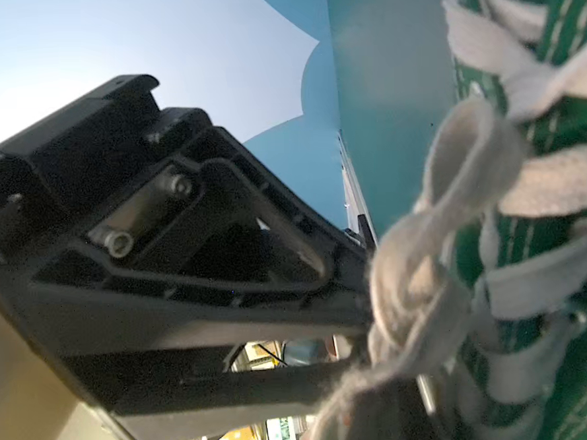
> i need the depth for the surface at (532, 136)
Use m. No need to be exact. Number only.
0.06
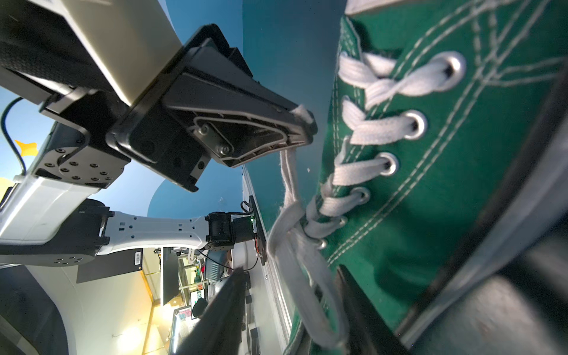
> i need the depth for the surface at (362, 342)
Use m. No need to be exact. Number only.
0.06
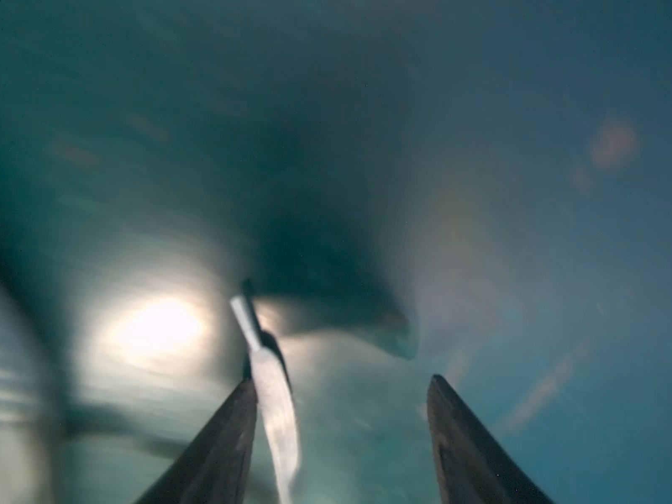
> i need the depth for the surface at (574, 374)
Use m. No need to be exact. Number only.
0.12
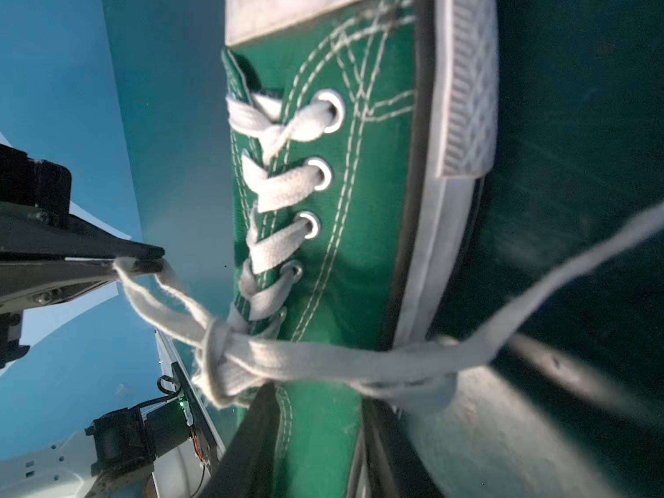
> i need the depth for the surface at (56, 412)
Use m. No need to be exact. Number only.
0.66
